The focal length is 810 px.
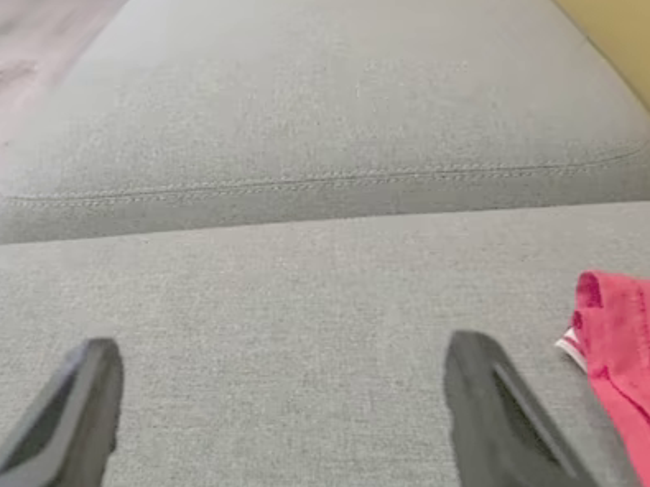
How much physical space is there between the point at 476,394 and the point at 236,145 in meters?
0.54

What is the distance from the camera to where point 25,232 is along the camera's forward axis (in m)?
0.61

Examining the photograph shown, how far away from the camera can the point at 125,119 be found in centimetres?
66.8

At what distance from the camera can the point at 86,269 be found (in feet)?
1.38

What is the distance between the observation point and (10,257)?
1.492ft

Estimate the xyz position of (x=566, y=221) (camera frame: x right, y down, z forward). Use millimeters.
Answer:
(130, -11, 448)

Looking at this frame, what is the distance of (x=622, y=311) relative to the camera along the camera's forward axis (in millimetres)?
303

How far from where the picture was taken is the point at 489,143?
610mm

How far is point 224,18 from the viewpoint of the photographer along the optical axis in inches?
34.45

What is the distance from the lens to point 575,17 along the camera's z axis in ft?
3.17

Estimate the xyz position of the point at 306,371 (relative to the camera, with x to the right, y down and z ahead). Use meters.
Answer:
(-0.008, 0.052, 0.324)

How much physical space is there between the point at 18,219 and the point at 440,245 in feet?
1.15

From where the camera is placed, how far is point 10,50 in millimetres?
2235

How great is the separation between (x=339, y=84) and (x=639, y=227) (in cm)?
31.4

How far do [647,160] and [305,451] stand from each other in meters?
0.44

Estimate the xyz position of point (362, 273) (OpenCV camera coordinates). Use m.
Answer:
(0.018, 0.015, 0.396)
